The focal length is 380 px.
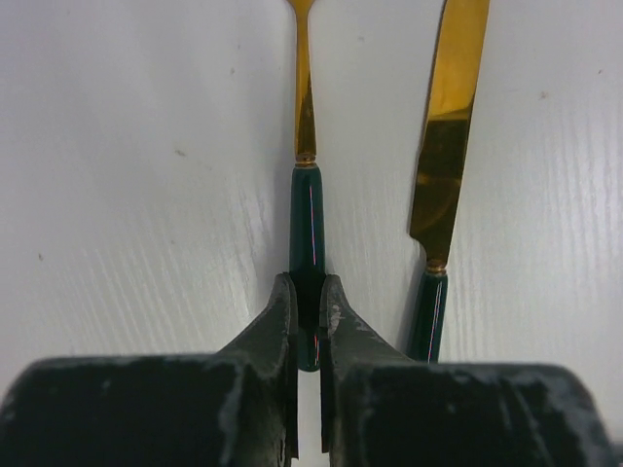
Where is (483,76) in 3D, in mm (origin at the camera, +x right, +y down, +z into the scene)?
(57, -54, 130)

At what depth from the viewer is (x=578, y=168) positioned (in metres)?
0.138

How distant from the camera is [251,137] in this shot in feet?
0.445

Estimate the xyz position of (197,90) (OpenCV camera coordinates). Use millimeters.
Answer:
(-42, -49, 132)

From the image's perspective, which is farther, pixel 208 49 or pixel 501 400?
pixel 208 49

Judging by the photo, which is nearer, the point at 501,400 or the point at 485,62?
the point at 501,400

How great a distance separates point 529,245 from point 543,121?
46 mm

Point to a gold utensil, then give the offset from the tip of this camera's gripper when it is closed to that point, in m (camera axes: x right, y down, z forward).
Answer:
[307, 117], offset (-0.001, -0.059, -0.018)

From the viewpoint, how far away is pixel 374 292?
0.492 ft

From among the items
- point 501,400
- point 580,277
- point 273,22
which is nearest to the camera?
point 501,400

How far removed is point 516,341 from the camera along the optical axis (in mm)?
155

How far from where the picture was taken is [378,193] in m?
0.140

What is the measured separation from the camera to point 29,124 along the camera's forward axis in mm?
135

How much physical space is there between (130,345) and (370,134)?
0.421 feet

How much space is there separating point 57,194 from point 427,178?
0.138 meters

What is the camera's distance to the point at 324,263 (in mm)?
142

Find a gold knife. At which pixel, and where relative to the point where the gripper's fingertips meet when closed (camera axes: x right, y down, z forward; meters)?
(443, 146), offset (0.047, -0.050, -0.014)

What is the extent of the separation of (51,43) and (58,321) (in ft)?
0.346

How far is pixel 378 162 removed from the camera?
137mm
